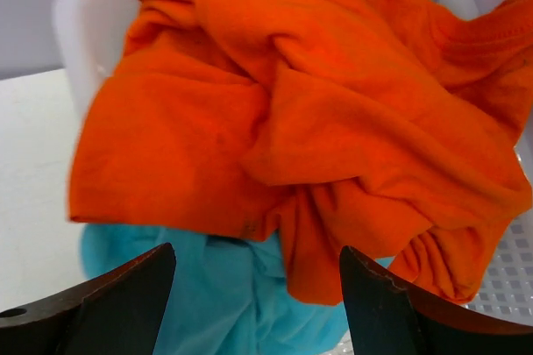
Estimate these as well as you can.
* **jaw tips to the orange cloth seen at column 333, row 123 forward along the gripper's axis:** 4.1 centimeters
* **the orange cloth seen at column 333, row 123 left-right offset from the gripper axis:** 3.3 centimeters right
